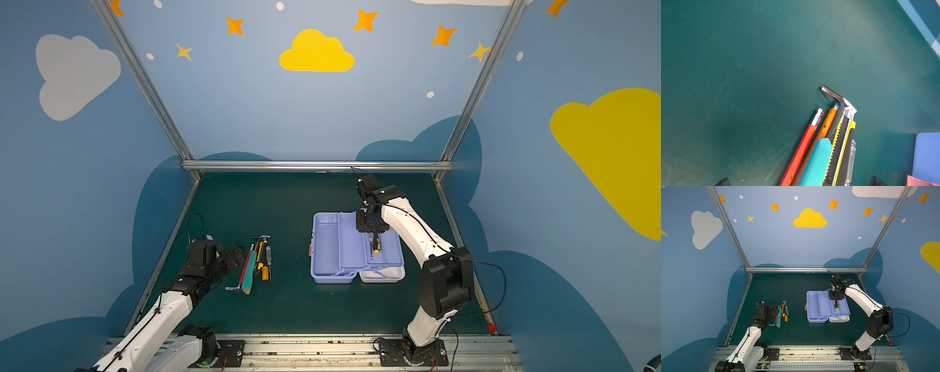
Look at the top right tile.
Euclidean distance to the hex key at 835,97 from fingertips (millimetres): 138
